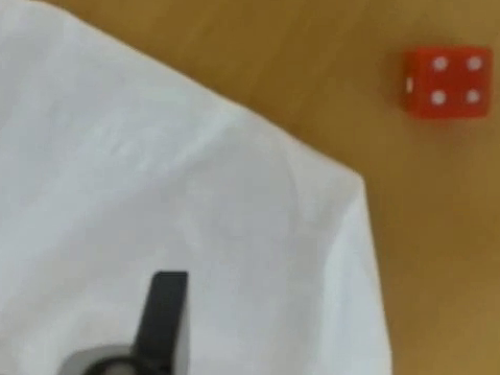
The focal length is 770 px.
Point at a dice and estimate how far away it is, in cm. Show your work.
Position in the image: (447, 84)
Endpoints: (403, 83), (491, 83)
Span in pixels = 491 - 403 = 88 px
Real span: about 1.8 cm
Depth = focal length * real span / span in pixels = 770 * 1.8 / 88 = 15.8 cm
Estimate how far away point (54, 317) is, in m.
0.180
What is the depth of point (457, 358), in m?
0.194
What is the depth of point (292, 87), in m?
0.175
